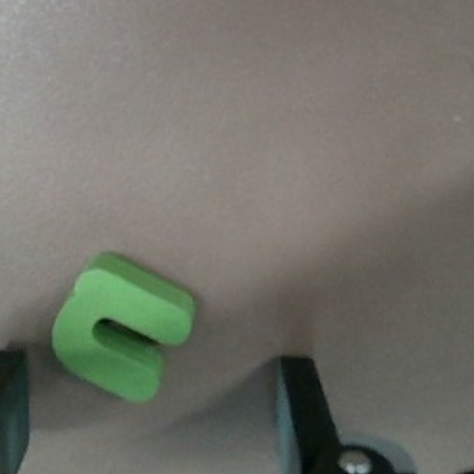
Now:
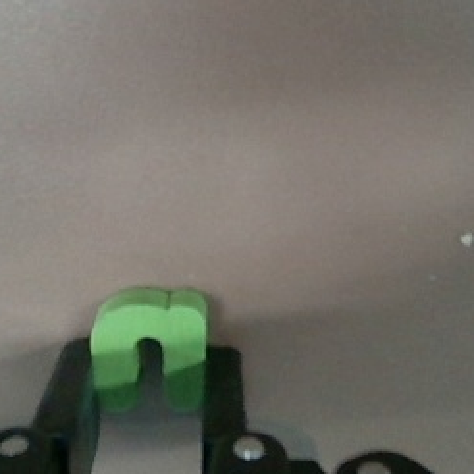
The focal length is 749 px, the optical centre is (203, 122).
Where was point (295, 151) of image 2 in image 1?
[279, 17]
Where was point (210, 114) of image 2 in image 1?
[183, 1]
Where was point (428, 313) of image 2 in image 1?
[464, 156]
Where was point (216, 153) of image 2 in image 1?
[200, 40]
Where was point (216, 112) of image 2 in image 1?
out of view
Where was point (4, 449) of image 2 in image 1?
on the gripper
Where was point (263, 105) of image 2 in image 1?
out of view
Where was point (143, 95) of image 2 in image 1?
out of view
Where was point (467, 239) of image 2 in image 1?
out of view
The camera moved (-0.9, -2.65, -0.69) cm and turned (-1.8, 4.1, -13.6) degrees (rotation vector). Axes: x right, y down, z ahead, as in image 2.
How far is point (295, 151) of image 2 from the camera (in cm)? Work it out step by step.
Same point in image 1: (279, 17)
Lens distortion: small
Corrected for the turn = (279, 17) rotated by (1.8, -4.1, 13.6) degrees = (251, 8)
Shift in y = 8 - 151 = -143 px
Pixels from centre = 8 - 122 = -114 px
Depth = (focal length * move down - pixels from centre * move ahead) / shift = (749 * (-2.65) - (-114) * (-0.69)) / (-143) = (-1984.85 - 78.66) / (-143) = -2063.51 / (-143) = 14.4 cm
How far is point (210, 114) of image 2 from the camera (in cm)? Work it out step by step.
Same point in image 1: (183, 1)
Lens distortion: small
Corrected for the turn = (183, 1) rotated by (1.8, -4.1, 13.6) degrees = (162, -31)
Shift in y = -31 - 114 = -145 px
Pixels from centre = -31 - 122 = -153 px
Depth = (focal length * move down - pixels from centre * move ahead) / shift = (749 * (-2.65) - (-153) * (-0.69)) / (-145) = (-1984.85 - 105.57) / (-145) = -2090.42 / (-145) = 14.4 cm
